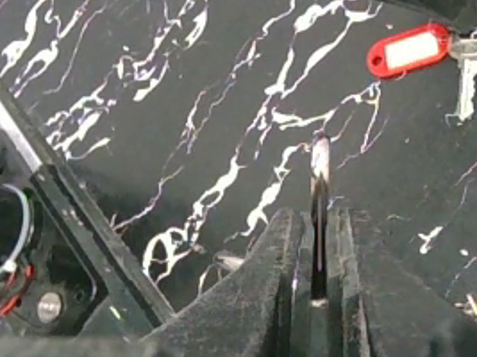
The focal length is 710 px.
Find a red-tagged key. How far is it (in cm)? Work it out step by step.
Location: (395, 56)
Edges: (369, 64), (450, 37)
Size in the image = sqrt((450 - 369)**2 + (64 - 37)**2) = 85 px
True size ~ 4.9 cm
Distance from the camera = focal length * true size / size in the image = 710 * 4.9 / 85 = 40.9 cm
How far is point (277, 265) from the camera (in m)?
0.107
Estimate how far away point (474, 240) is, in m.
0.338
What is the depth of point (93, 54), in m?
0.520
